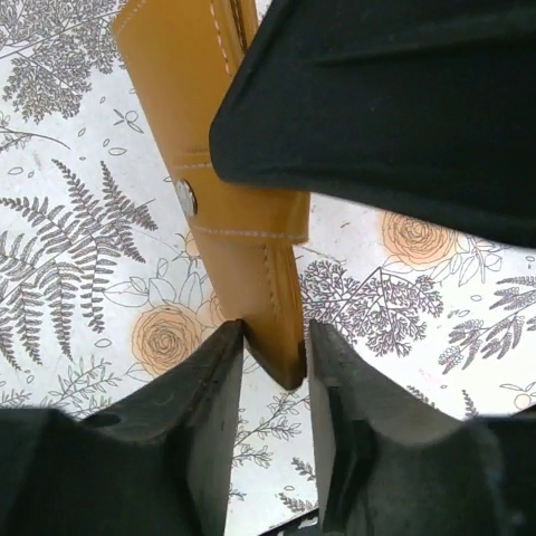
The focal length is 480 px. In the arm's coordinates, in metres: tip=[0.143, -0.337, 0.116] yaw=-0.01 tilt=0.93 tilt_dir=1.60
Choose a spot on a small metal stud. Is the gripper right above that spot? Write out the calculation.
Small metal stud: at (185, 192)
Spot straight below the gripper: (277, 333)
Offset right in the picture ~ -0.024 m
Offset up in the picture ~ 0.040 m
Picture right, in the arm's axes = (cos(yaw), sin(yaw)) = (cos(-0.01), sin(-0.01)) = (1.000, -0.010)
Picture up, in the arm's axes = (-sin(yaw), cos(yaw)) = (0.010, 1.000)
Move = offset right * picture right + offset up * picture up = -0.024 * (1.000, -0.010) + 0.040 * (0.010, 1.000) = (-0.024, 0.040) m
Goal = tip + move = (0.143, -0.337) + (-0.024, 0.040) = (0.119, -0.297) m
Distance to move = sqrt((-0.024)**2 + 0.040**2) = 0.047 m
Lined up (within 0.02 m)? 0.047 >= 0.02, so no
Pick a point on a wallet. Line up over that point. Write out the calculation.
Wallet: at (182, 38)
Spot straight below the gripper: (277, 333)
Offset right in the picture ~ -0.020 m
Offset up in the picture ~ 0.069 m
Picture right, in the arm's axes = (cos(yaw), sin(yaw)) = (cos(-0.01), sin(-0.01)) = (1.000, -0.010)
Picture up, in the arm's axes = (-sin(yaw), cos(yaw)) = (0.010, 1.000)
Move = offset right * picture right + offset up * picture up = -0.020 * (1.000, -0.010) + 0.069 * (0.010, 1.000) = (-0.019, 0.069) m
Goal = tip + move = (0.143, -0.337) + (-0.019, 0.069) = (0.124, -0.268) m
Distance to move = sqrt((-0.019)**2 + 0.069**2) = 0.072 m
Lined up before moving (within 0.02 m)? 0.072 >= 0.02, so no
